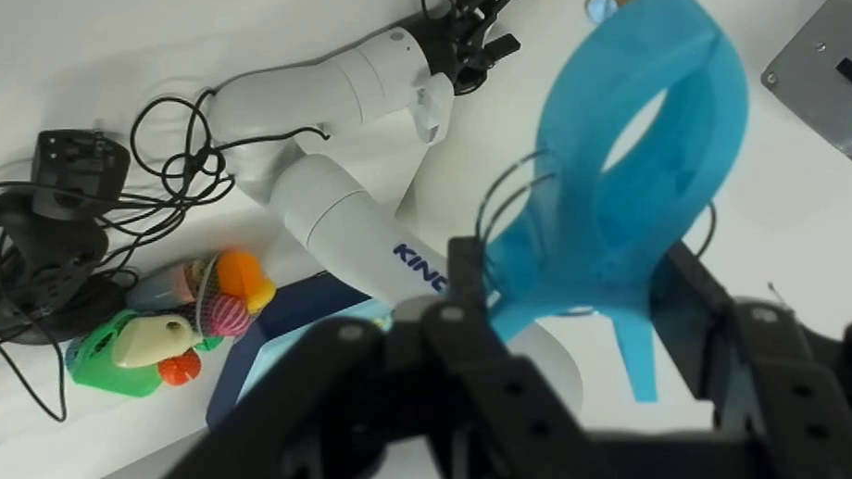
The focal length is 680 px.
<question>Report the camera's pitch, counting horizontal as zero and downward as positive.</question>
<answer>About 19 deg</answer>
